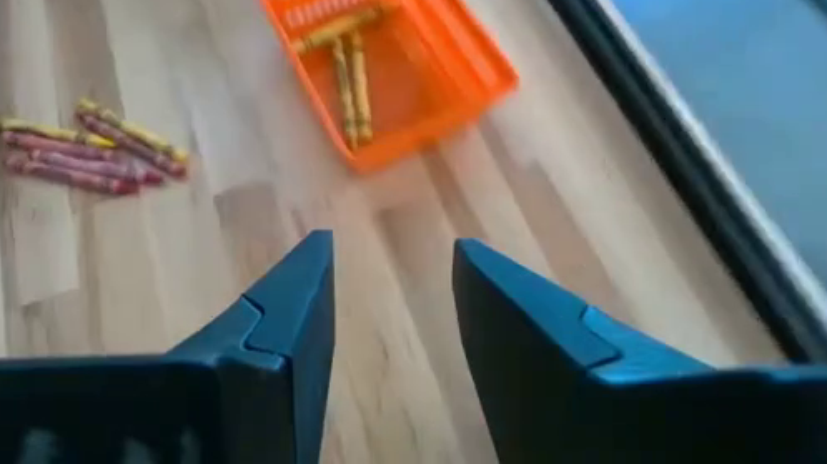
### Straight-line distance, gripper fingertips to the red crayon @ 110,187? Answer in millimetres. Return JSON.
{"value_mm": 288}

### How much do the fingers need to go left or right to get in line with the orange basket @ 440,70? Answer in millimetres. Return JSON. Positive means right.
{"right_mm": 48}

### Which side of the fingers is the yellow crayon @ 358,74 on, and how far over? Answer in millimetres. Return JSON. Use signs: + is right.
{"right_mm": -8}

